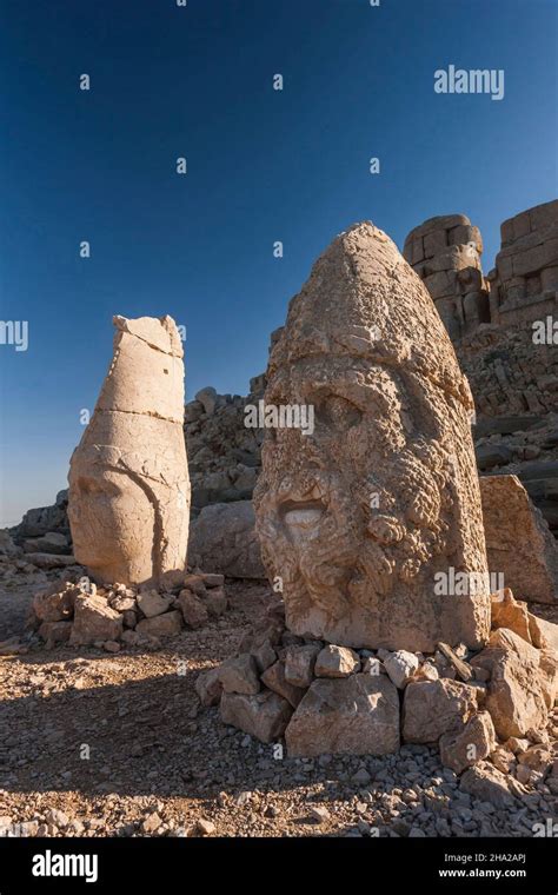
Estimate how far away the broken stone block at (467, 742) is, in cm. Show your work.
Opposite edges: (441, 762), (493, 725)
Physical size ≈ 29.0 cm
Size in the image = sqrt((493 - 441)^2 + (762 - 725)^2) = 64 px
Focal length ≈ 520 px
Distance = focal length * physical size / size in the image = 520 * 29.0 / 64 = 235.6 cm
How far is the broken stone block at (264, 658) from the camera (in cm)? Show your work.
Opposite edges: (255, 663), (275, 649)
Physical size ≈ 13.0 cm
Size in the image = sqrt((275 - 255)^2 + (663 - 649)^2) = 24 px
Distance = focal length * physical size / size in the image = 520 * 13.0 / 24 = 281.7 cm
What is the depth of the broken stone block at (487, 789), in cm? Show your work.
Opposite edges: (460, 777), (514, 799)
Physical size ≈ 24.3 cm
Size in the image = sqrt((514 - 460)^2 + (799 - 777)^2) = 58 px
Distance = focal length * physical size / size in the image = 520 * 24.3 / 58 = 217.9 cm
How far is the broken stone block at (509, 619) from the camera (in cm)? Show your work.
Opposite edges: (493, 594), (531, 642)
Physical size ≈ 37.5 cm
Size in the image = sqrt((531 - 493)^2 + (642 - 594)^2) = 61 px
Distance = focal length * physical size / size in the image = 520 * 37.5 / 61 = 319.7 cm
